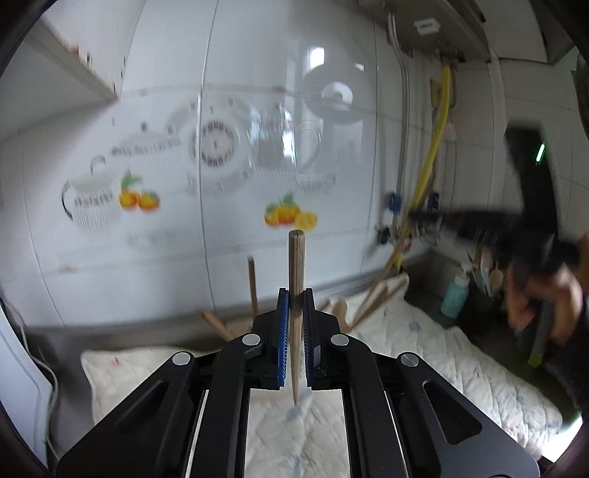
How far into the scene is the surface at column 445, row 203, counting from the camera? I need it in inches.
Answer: Estimated at 23 in.
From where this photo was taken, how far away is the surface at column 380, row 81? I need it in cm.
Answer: It's about 37 cm away.
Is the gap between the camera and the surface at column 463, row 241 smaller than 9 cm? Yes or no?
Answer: no
